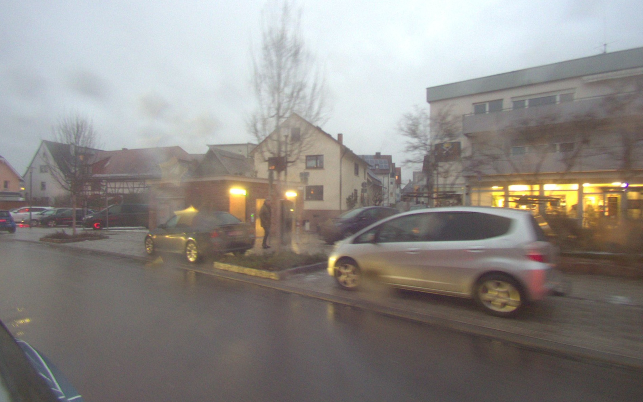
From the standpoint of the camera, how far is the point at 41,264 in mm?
9613

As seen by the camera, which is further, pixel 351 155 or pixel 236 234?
pixel 351 155

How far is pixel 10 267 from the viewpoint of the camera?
29.6ft

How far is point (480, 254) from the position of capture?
15.9 feet

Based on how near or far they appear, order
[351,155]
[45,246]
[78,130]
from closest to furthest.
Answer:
[45,246]
[78,130]
[351,155]

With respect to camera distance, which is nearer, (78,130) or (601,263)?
(601,263)

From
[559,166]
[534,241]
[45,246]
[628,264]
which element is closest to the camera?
[534,241]

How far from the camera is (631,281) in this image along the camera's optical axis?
21.9 ft

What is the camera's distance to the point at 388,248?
5669mm

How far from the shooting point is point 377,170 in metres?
74.6

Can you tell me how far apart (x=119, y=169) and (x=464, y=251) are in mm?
55540

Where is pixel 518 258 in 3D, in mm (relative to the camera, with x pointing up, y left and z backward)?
(-745, -2623, -4569)

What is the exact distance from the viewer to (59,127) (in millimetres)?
16270

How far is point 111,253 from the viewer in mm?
12306

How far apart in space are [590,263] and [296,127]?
705 centimetres

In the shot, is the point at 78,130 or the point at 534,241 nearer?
the point at 534,241

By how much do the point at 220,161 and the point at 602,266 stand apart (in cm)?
4047

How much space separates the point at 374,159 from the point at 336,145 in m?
49.6

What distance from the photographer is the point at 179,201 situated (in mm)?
17884

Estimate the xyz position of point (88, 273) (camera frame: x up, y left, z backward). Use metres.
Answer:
(-1.70, 5.62, -8.05)

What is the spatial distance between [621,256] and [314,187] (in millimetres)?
24257

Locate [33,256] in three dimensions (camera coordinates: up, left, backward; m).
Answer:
(-1.83, 9.69, -11.20)

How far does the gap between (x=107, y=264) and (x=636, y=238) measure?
13.0 m
